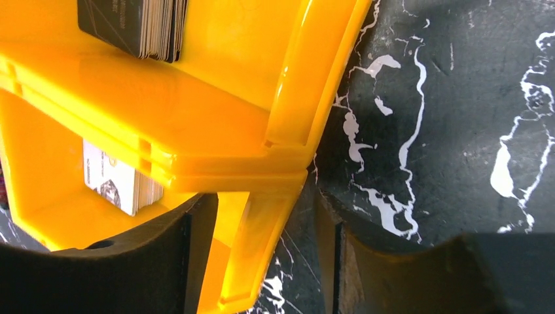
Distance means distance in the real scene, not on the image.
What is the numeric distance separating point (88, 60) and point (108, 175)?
90 millimetres

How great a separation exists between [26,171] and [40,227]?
3.9 centimetres

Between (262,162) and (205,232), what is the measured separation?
40 mm

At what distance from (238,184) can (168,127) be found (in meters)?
0.039

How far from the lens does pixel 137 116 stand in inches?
4.76

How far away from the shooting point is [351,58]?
0.476 ft

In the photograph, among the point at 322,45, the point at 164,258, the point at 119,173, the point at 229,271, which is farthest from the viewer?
the point at 119,173

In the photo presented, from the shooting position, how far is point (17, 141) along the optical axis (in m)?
0.175

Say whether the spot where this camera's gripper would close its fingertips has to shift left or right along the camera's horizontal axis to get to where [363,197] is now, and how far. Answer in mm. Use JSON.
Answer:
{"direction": "right", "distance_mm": 59}

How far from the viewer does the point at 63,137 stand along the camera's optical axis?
198 millimetres

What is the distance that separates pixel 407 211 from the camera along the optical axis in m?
0.160

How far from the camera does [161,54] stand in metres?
0.173

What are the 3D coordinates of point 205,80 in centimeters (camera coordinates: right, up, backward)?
(-4.7, 5.1, -18.1)

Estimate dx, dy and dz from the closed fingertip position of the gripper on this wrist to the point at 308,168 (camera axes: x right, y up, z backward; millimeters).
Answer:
(27, 12, -28)

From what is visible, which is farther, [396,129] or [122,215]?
[122,215]

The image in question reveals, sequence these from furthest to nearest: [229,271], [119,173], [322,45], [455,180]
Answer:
1. [119,173]
2. [229,271]
3. [455,180]
4. [322,45]

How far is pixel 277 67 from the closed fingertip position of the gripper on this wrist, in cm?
7.1

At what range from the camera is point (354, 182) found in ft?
0.551

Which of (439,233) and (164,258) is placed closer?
(164,258)

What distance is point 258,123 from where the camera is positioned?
0.150 metres

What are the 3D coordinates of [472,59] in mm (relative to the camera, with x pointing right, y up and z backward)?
(86, 44, -124)

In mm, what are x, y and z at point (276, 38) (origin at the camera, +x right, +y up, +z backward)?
(-1, 66, -154)

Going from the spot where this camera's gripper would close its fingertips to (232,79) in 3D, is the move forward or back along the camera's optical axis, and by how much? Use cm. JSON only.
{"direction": "forward", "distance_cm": 2.4}

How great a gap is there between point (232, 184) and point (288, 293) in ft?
0.466

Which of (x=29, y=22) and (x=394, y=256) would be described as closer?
(x=394, y=256)

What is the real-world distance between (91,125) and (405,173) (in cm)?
15.5

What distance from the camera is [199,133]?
0.123m
